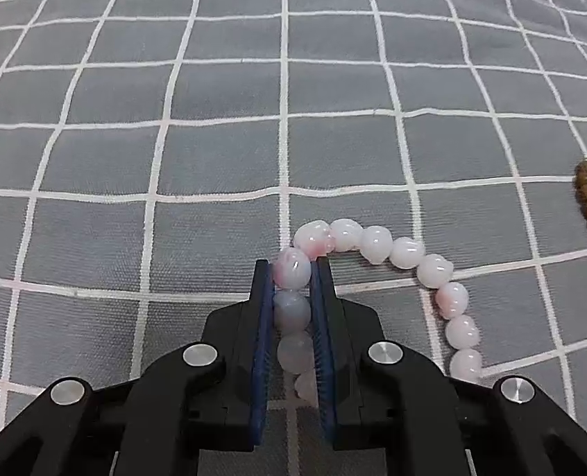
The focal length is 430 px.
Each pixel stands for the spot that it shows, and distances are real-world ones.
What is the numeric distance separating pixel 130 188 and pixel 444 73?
154 mm

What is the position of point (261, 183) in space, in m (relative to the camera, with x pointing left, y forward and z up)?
(0.012, 0.155, 0.020)

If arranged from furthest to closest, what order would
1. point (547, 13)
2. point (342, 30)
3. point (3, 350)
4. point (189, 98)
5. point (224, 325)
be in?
point (547, 13)
point (342, 30)
point (189, 98)
point (3, 350)
point (224, 325)

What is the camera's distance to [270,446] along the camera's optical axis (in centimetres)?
11.8

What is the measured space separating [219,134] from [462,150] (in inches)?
3.99

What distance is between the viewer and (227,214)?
0.489 feet

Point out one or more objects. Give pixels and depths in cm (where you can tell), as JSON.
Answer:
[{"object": "pink bracelet", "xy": [403, 265]}, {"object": "grey checked bedsheet", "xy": [223, 30], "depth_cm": 19.1}]

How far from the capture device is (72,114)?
0.16 metres

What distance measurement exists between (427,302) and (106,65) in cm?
17.3

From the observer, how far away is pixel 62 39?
184mm

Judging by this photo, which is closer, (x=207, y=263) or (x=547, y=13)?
(x=207, y=263)

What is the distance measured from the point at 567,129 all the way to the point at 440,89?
0.237ft

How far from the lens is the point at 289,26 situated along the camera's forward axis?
0.642 feet

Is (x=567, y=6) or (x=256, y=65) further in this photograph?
(x=567, y=6)

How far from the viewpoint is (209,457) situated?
0.12 m

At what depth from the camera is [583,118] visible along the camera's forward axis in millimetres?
184

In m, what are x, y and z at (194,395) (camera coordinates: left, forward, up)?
(0.017, 0.072, -0.029)

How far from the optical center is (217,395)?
0.237ft
